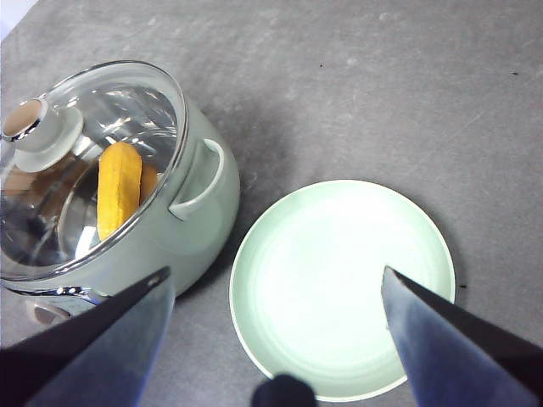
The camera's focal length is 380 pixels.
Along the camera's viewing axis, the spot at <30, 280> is 31 cm out.
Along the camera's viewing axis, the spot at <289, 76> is 53 cm out.
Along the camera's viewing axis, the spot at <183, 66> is 62 cm out.
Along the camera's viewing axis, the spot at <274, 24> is 60 cm out.
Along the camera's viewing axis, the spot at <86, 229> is 43 cm out.
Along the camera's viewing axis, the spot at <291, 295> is 37 cm out.
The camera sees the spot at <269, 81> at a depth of 54 cm.
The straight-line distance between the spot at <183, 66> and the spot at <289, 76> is 20 cm.
